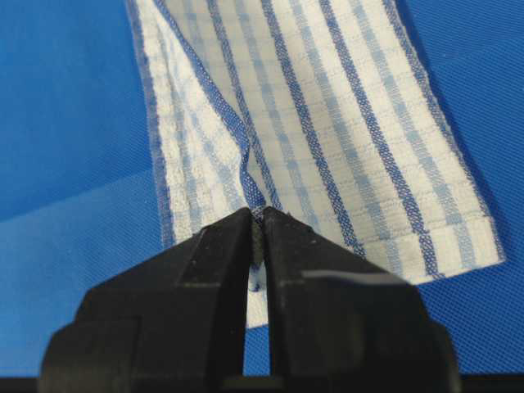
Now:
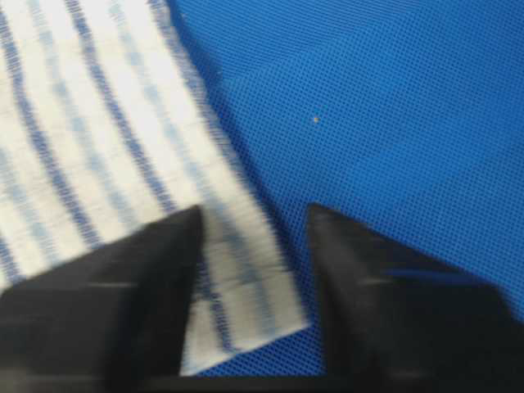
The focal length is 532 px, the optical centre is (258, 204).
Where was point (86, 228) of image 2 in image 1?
[322, 166]
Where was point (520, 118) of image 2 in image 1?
out of view
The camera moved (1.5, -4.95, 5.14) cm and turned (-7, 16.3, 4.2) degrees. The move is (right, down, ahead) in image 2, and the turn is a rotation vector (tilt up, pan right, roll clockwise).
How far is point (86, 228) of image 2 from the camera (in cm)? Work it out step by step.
Match in image 1: (322, 166)
Lens distortion: small
Without the rotation = (322, 166) rotated by (7, -16.3, -4.2) degrees = (164, 100)
Shift in y = 100 - 228 = -128 px
Pixels from centre = 100 - 204 = -104 px
Depth = (focal length × move down - pixels from centre × move ahead) / shift = (532 × (-4.95) - (-104) × 5.14) / (-128) = (-2633.4 - (-534.56)) / (-128) = -2098.84 / (-128) = 16.4 cm
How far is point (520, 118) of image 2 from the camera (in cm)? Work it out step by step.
Match in image 1: out of view, so can't triangulate
Estimated depth ≈ 17.5 cm
